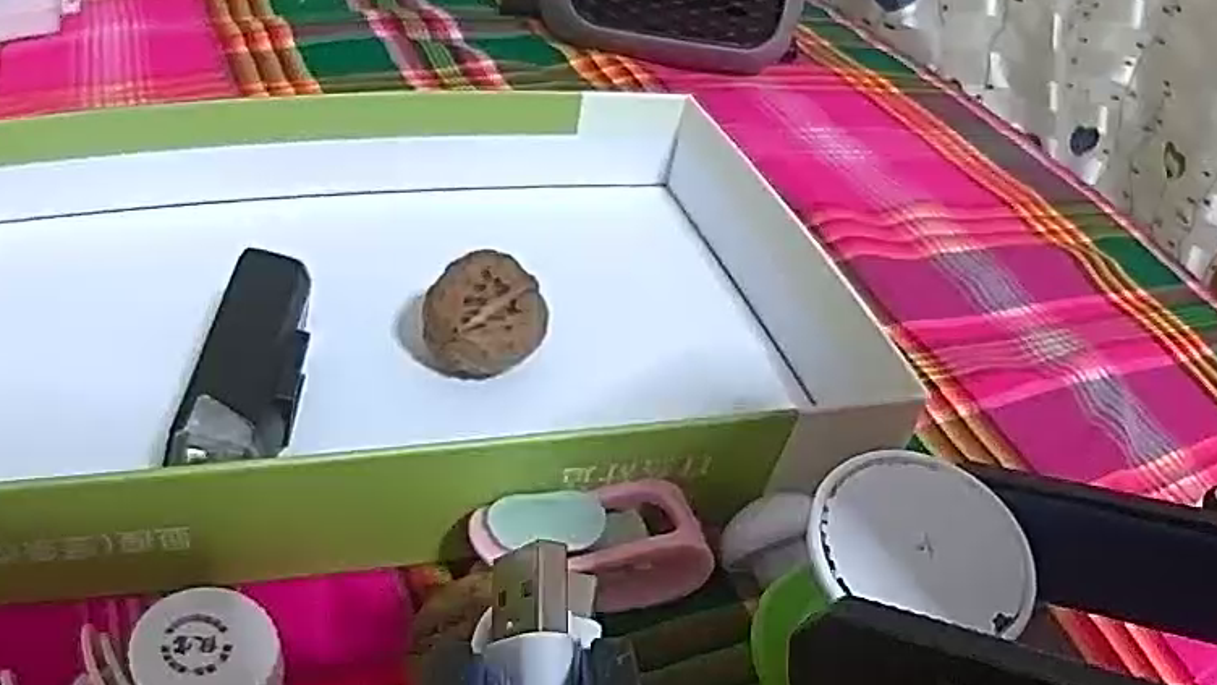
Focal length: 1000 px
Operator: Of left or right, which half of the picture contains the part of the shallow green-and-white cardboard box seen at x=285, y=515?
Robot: Left.
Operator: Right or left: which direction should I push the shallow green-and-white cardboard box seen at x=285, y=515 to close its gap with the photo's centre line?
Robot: Right.
